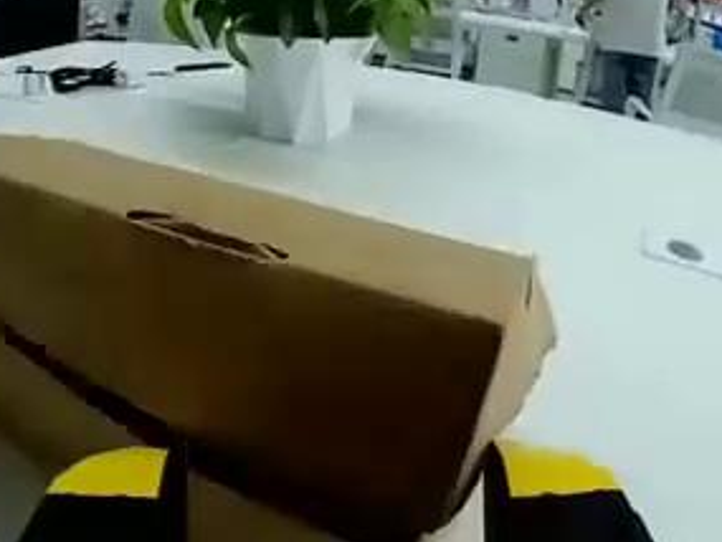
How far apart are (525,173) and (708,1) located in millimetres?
6160

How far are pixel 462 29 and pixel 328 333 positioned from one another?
3.246 metres

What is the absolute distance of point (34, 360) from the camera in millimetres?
146

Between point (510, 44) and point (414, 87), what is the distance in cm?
225.4

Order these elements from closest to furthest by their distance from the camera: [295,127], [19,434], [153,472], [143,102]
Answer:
[153,472] < [19,434] < [295,127] < [143,102]

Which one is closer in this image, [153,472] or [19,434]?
[153,472]

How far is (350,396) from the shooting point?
0.306ft

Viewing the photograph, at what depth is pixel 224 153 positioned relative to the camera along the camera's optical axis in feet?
1.891

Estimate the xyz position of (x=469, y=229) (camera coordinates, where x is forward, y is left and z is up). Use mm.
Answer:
(455, -94, 35)

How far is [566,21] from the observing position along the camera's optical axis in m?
4.466

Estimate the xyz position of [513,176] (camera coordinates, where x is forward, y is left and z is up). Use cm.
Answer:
(57.7, -17.1, 10.4)

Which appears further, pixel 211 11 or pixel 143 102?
pixel 143 102

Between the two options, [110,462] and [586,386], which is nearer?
[110,462]

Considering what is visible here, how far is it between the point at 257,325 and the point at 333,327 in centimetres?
1.6

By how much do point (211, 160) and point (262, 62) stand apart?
0.425ft

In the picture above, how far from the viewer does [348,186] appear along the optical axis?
51.8 centimetres

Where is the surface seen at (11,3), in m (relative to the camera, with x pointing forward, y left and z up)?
(2.027, 1.772, 1.316)

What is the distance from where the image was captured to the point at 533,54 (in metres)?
2.810

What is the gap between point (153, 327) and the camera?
0.366ft

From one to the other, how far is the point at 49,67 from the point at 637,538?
1321 mm

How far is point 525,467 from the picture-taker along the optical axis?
98 millimetres

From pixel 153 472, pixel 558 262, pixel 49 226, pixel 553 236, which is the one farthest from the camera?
pixel 553 236

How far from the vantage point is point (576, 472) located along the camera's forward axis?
0.096 metres
